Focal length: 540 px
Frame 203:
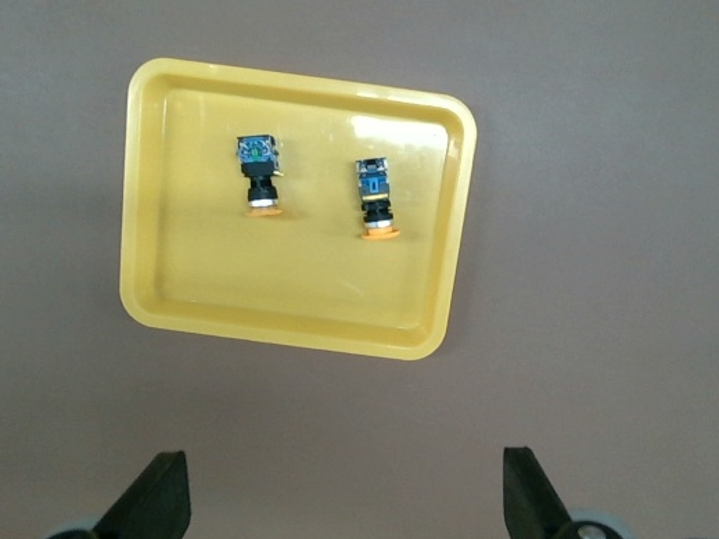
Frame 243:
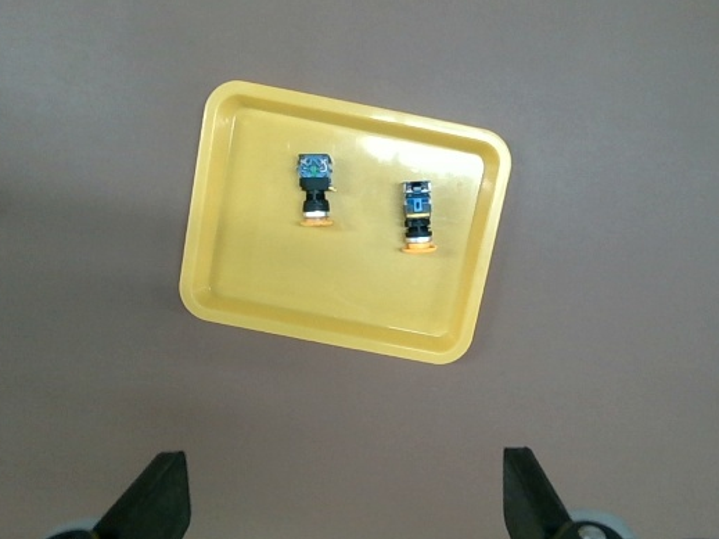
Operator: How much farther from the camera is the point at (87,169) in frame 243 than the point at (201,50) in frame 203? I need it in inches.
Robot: 4 inches
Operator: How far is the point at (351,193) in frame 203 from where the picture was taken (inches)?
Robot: 22 inches
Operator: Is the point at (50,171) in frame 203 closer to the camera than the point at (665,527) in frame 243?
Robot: yes
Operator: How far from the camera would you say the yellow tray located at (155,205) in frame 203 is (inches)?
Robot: 22 inches
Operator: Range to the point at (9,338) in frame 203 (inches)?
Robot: 24 inches
